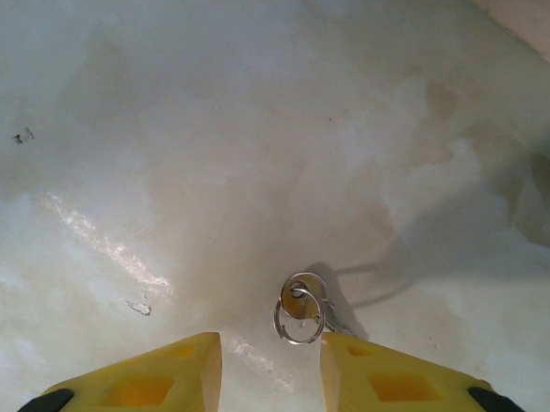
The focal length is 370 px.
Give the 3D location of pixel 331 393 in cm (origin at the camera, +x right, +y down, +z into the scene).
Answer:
(1.3, 4.3, 8.4)

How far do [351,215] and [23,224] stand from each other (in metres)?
0.09

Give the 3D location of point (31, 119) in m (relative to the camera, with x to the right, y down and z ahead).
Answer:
(-0.065, -0.023, 0.097)

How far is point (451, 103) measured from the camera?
0.10 m

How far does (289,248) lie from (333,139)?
3.3 centimetres

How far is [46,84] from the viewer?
0.314 feet

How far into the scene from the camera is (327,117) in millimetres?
99

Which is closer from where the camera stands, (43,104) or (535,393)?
(43,104)

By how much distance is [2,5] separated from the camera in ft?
0.30

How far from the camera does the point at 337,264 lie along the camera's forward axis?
107 millimetres

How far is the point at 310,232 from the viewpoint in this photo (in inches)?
4.13

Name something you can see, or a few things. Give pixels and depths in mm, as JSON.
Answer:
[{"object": "key", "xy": [299, 304], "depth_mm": 108}]

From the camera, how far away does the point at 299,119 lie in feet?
0.32

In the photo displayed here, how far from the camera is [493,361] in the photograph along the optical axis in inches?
4.49

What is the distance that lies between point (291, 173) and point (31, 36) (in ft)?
0.25
